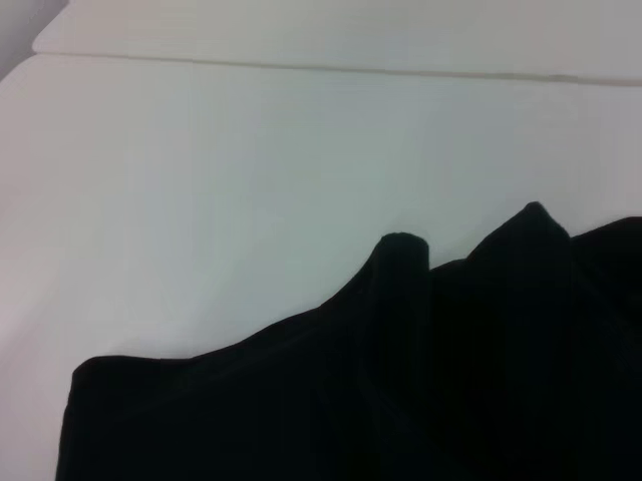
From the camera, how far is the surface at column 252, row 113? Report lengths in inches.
about 17.2 inches
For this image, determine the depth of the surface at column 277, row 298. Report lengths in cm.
about 32.2 centimetres
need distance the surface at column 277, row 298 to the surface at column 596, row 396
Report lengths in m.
about 0.161 metres
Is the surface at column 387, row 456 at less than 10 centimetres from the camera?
nope
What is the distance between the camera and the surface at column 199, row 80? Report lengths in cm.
about 49.3 centimetres
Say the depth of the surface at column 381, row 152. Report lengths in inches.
about 14.1 inches
